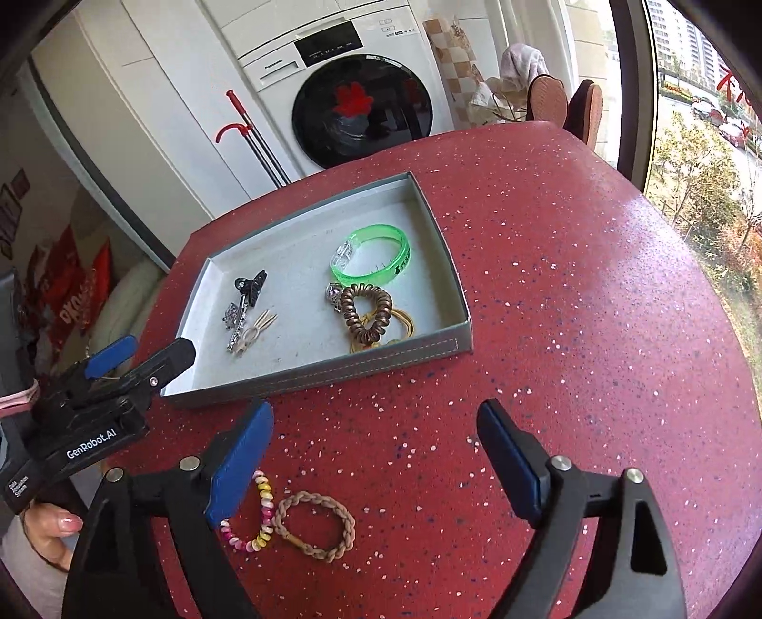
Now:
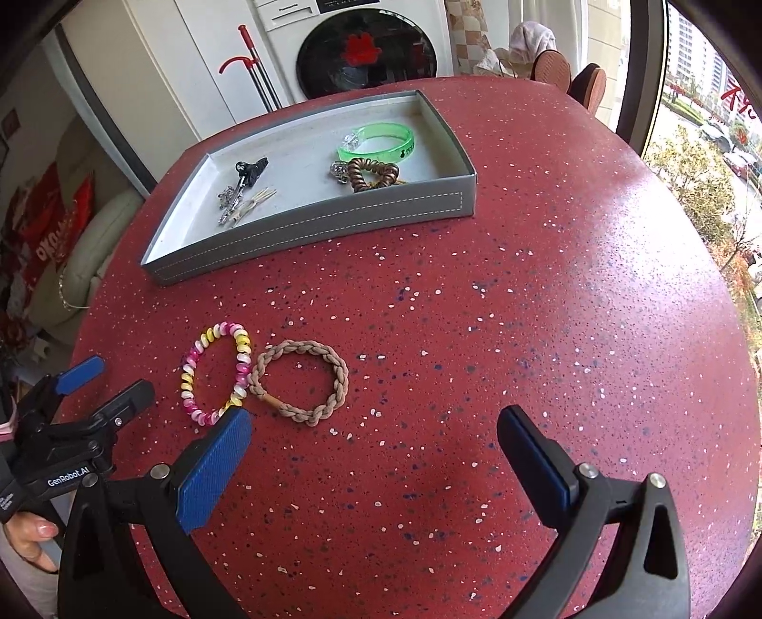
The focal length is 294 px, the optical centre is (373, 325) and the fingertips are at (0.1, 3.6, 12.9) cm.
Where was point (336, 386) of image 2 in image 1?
[344, 535]
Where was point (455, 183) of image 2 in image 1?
[448, 332]
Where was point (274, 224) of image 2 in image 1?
[278, 378]
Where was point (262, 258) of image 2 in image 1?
[271, 398]
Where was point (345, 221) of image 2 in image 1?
[343, 372]
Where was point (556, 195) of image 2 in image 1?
[563, 300]
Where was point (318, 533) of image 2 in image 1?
out of view
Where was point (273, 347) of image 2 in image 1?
[290, 495]
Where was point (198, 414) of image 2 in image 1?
[235, 541]
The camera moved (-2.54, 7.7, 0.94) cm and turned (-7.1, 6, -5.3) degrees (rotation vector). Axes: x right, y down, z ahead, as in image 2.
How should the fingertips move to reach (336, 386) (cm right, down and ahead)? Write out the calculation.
In image 1: (344, 535)
Lens distortion: too large to triangulate
Depth ≈ 14.9 cm
Right of the camera = (x - centre x) * depth / focal length = (336 - 373) * 14.9 / 294 = -1.9 cm
Down from the camera = (y - centre y) * depth / focal length = (386 - 325) * 14.9 / 294 = 3.1 cm
Offset = (right, down, depth) - fingertips = (-1.9, 3.1, 14.9) - (0.1, 3.6, 12.9) = (-2.0, -0.5, 2.0) cm
Would the fingertips close on that exact spot? no
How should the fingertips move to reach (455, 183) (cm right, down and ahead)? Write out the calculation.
In image 1: (448, 332)
Lens distortion: too large to triangulate
Depth ≈ 16.6 cm
Right of the camera ≈ 5.2 cm
Down from the camera ≈ -9.0 cm
Offset = (right, down, depth) - fingertips = (5.2, -9.0, 16.6) - (0.1, 3.6, 12.9) = (5.1, -12.6, 3.7) cm
Would the fingertips close on that exact spot? no
